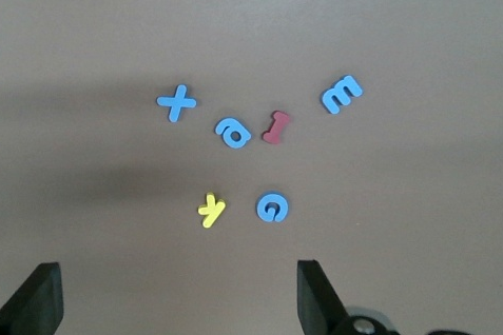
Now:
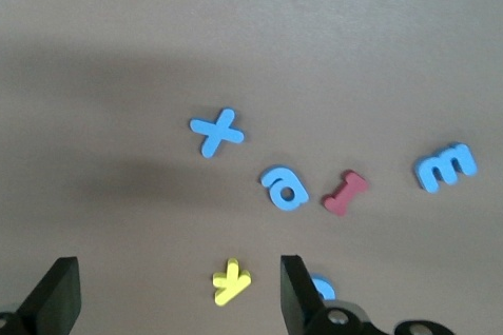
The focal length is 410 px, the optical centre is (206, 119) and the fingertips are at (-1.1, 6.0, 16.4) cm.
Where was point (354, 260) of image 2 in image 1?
[294, 175]
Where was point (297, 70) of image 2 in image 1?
[223, 47]
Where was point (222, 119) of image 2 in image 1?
[178, 92]
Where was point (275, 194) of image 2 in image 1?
[227, 138]
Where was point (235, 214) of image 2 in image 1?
[203, 159]
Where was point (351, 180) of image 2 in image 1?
[278, 117]
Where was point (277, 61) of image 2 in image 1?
[208, 45]
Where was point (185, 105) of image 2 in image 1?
[150, 89]
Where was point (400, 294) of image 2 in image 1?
[331, 193]
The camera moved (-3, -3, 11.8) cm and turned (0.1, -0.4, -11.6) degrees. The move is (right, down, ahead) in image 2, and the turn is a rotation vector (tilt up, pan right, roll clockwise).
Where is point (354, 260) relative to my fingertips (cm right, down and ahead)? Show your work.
Match in image 1: (294, 175)
Lens distortion: small
Without the rotation = (294, 175) rotated by (-0.1, 0.4, 11.6) degrees = (284, 193)
Disparity in x = 284 - 354 = -70 px
Pixels from centre = 284 - 206 = 78 px
Depth = (focal length * move right - pixels from centre * move ahead) / disparity = (410 * (-3) - 78 * 11.8) / (-70) = (-1230 - 920.4) / (-70) = -2150.4 / (-70) = 30.7 cm
Right of the camera ≈ 11.2 cm
Down from the camera ≈ 10.7 cm
Offset = (right, down, depth) - fingertips = (11.2, 10.7, 30.7) - (-1.1, 6.0, 16.4) = (12.3, 4.7, 14.3) cm
Would the fingertips close on that exact spot? no
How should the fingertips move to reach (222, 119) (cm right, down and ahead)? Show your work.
Match in image 1: (178, 92)
Lens distortion: small
Without the rotation = (178, 92) rotated by (-0.1, 0.4, 11.6) degrees = (187, 88)
Disparity in x = 187 - 222 = -35 px
Pixels from centre = 187 - 206 = -19 px
Depth = (focal length * move right - pixels from centre * move ahead) / disparity = (410 * (-3) - (-19) * 11.8) / (-35) = (-1230 - (-224.2)) / (-35) = -1005.8 / (-35) = 28.7 cm
Right of the camera = (x - centre x) * depth / focal length = (222 - 206) * 28.7 / 410 = 1.1 cm
Down from the camera = (y - centre y) * depth / focal length = (119 - 119) * 28.7 / 410 = 0.0 cm
Offset = (right, down, depth) - fingertips = (1.1, 0.0, 28.7) - (-1.1, 6.0, 16.4) = (2.2, -6.0, 12.3) cm
Would the fingertips close on that exact spot? no
